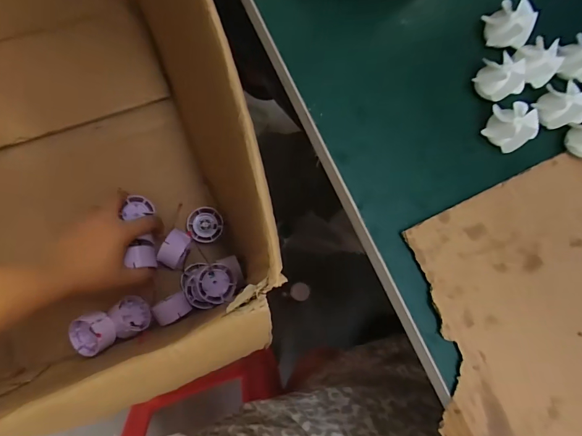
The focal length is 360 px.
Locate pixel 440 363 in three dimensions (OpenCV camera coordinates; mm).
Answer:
(102, 101, 253)

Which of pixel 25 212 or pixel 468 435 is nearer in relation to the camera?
pixel 468 435

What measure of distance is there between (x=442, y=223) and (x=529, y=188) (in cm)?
6.9

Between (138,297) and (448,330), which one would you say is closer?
(448,330)

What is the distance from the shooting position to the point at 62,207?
0.458m

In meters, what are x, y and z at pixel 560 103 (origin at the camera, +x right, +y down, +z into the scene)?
(0.186, -0.079, 0.274)

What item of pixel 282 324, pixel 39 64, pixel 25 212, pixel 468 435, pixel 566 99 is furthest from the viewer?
pixel 282 324

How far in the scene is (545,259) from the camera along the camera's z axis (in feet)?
0.895

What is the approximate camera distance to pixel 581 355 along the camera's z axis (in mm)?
268

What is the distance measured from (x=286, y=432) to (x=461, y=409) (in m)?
0.214

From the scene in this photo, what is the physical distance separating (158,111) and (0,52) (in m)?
0.216

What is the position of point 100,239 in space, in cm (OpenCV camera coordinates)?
(-20.6, 2.4, 37.5)

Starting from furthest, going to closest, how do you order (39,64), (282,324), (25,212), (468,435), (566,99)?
(282,324) → (39,64) → (25,212) → (566,99) → (468,435)

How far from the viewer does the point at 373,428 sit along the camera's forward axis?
384 mm

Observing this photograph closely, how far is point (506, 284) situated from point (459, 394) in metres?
0.083

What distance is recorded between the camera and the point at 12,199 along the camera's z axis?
1.444 feet

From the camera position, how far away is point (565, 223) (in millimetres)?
278

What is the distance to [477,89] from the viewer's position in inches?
11.11

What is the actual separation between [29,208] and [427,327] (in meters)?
0.478

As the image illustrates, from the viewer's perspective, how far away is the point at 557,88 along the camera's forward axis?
28.7 cm

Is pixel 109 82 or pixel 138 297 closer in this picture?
pixel 138 297

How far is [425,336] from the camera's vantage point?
0.256 m
